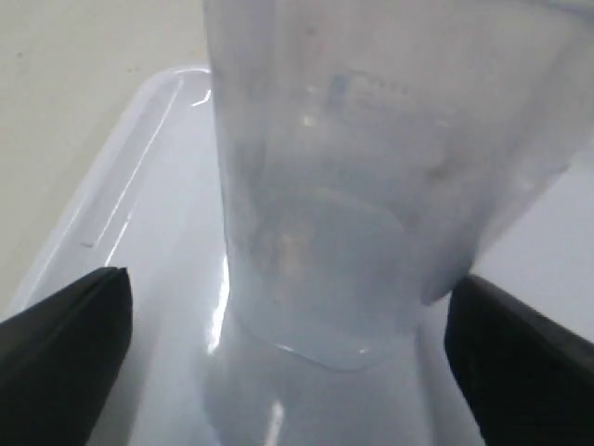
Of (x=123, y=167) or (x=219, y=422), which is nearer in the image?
(x=219, y=422)

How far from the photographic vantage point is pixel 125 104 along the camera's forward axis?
209mm

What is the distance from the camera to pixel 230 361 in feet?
0.472

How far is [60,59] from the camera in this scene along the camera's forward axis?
226mm

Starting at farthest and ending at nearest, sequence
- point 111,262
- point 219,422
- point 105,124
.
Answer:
point 105,124
point 111,262
point 219,422

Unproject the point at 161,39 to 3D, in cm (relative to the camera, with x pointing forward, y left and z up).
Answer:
(24.3, 7.1, 8.6)

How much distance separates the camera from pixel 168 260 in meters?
0.163

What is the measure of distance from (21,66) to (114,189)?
9.5 centimetres

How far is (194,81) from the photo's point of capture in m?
0.221

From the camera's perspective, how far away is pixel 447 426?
13.8 centimetres

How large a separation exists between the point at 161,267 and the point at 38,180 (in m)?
0.064

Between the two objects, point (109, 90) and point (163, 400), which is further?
point (109, 90)

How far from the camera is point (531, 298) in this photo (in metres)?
0.168

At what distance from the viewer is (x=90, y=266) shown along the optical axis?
15.8 cm

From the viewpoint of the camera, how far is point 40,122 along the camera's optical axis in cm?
19.9

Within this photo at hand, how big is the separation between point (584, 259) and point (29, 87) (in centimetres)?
24.8

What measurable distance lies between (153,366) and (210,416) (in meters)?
0.023

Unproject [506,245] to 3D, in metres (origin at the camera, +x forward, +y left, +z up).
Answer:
(0.181, -0.083, -0.017)

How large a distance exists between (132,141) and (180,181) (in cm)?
2.8

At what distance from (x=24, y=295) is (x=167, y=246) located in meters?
0.046

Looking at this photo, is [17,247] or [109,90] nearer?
[17,247]

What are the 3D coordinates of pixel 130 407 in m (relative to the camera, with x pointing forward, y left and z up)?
(0.134, 0.048, -0.059)

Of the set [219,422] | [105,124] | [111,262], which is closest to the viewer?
[219,422]
